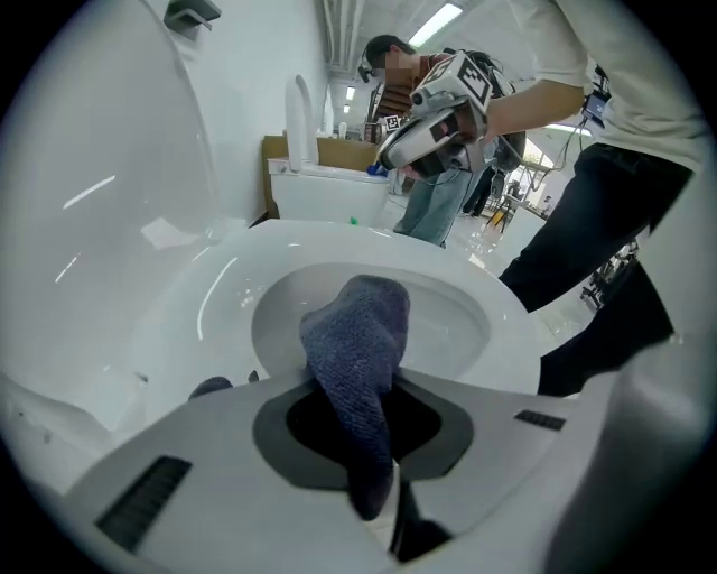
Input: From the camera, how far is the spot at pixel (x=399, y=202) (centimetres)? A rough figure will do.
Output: 241 centimeters
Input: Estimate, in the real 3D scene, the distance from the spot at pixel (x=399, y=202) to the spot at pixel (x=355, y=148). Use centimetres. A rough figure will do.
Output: 161 centimeters
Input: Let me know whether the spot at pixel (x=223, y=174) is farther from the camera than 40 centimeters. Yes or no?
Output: yes
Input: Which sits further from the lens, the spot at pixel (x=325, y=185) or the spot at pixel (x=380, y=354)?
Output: the spot at pixel (x=325, y=185)
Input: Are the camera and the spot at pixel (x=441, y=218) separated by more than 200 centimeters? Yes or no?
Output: no
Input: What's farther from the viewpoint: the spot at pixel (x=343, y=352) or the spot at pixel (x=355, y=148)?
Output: the spot at pixel (x=355, y=148)
